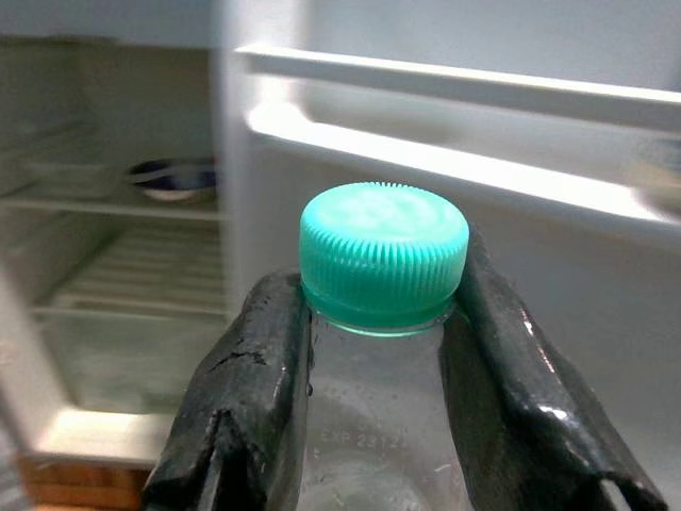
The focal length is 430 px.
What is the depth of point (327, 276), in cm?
7.3
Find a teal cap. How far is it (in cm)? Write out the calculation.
Pixel: (384, 245)
Endpoints: (300, 256), (464, 256)
Apparent size = 464 - 300 = 164 px
True size ≈ 2.8 cm
Distance from the camera = focal length * true size / apparent size = 430 * 2.8 / 164 = 7.3 cm
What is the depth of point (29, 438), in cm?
67.5
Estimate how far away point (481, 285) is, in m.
0.073
